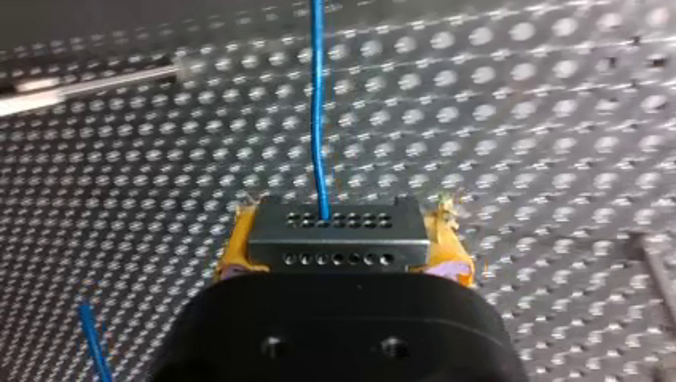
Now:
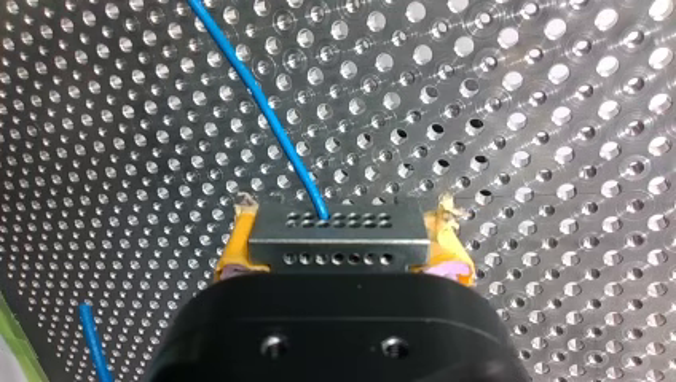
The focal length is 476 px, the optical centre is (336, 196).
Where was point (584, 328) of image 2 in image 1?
out of view
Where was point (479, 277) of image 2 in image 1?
out of view
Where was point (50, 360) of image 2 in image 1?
out of view
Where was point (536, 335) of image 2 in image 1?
out of view
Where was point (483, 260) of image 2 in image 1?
out of view
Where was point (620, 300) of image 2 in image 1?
out of view
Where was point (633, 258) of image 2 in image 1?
out of view
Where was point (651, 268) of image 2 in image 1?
out of view
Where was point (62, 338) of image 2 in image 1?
out of view
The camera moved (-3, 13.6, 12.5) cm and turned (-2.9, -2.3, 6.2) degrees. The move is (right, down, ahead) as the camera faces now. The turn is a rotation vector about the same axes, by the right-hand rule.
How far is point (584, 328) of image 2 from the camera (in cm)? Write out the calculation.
In image 1: out of view, so can't triangulate
Depth by eye ~ 27.6 cm
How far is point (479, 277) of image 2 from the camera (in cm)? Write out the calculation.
In image 1: out of view, so can't triangulate
Depth by eye ~ 28.5 cm
